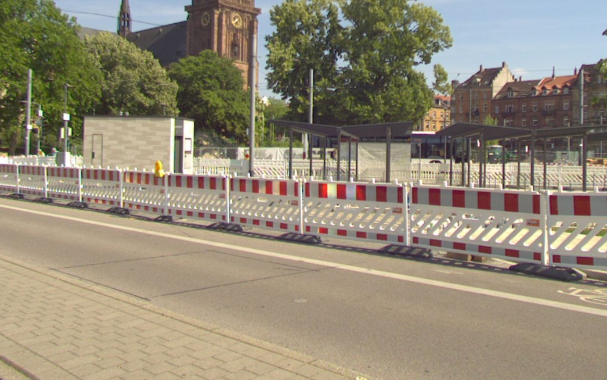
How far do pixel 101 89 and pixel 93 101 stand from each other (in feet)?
13.3

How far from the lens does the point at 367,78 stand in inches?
2252

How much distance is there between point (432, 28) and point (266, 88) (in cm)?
1903

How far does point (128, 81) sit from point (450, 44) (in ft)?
129

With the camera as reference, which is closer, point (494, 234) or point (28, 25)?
point (494, 234)

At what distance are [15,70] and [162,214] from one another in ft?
186

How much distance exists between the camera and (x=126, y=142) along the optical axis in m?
23.6

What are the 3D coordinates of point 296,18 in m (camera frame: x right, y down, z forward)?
(-0.69, -17.82, 60.59)

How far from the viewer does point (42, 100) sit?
6527 centimetres

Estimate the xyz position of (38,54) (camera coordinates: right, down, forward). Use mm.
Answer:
(-29870, -14869, 65648)

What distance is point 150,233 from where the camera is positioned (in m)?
11.4

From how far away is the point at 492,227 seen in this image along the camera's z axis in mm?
13171

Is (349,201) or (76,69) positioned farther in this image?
(76,69)

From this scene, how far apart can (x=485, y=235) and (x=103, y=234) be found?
23.3 ft

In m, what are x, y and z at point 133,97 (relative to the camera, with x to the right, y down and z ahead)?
(-21.30, -11.24, 72.96)

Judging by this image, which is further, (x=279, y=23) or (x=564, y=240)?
(x=279, y=23)

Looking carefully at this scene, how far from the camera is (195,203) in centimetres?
1805

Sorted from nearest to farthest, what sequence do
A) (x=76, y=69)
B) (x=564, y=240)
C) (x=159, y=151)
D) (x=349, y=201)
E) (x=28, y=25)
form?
(x=349, y=201)
(x=564, y=240)
(x=159, y=151)
(x=28, y=25)
(x=76, y=69)

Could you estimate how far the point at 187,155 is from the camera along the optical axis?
83.3 ft

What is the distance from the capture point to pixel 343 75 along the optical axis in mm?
62151

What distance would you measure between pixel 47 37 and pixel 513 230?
62834 millimetres

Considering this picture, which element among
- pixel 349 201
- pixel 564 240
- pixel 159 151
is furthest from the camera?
pixel 159 151

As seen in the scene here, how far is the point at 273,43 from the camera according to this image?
62.8 m
